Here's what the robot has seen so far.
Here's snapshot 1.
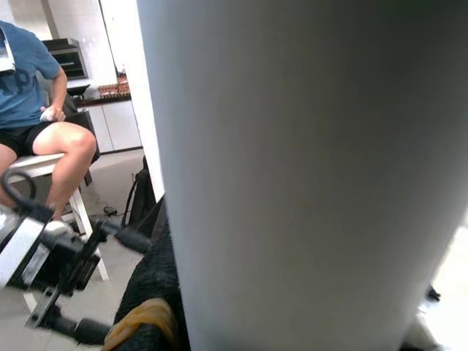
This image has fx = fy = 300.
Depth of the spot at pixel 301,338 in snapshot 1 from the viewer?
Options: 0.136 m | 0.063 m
0.063 m
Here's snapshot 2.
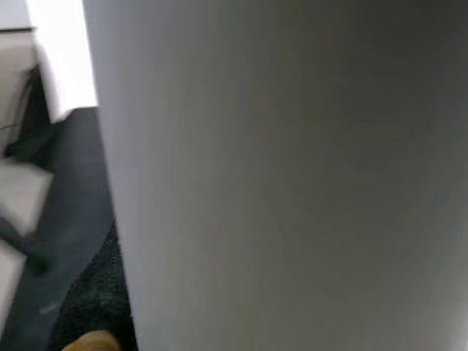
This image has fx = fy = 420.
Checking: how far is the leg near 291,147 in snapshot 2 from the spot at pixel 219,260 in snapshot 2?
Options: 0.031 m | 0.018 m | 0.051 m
0.018 m
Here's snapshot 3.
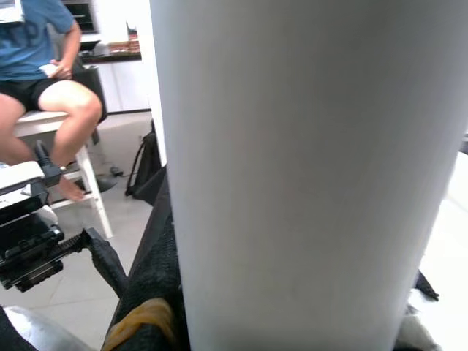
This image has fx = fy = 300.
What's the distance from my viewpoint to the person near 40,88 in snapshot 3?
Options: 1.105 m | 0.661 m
1.105 m
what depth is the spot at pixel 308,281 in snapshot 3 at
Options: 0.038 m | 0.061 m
0.061 m
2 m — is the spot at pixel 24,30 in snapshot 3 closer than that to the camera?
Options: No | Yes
Yes
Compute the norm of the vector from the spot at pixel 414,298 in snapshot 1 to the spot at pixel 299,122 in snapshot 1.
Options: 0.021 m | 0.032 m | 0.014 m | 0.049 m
0.049 m
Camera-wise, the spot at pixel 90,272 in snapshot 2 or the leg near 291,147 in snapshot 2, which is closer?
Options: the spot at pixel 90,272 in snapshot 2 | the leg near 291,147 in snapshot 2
the leg near 291,147 in snapshot 2
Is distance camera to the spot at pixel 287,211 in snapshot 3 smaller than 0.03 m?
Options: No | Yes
No
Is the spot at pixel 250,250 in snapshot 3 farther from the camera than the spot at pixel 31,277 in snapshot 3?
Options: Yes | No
No
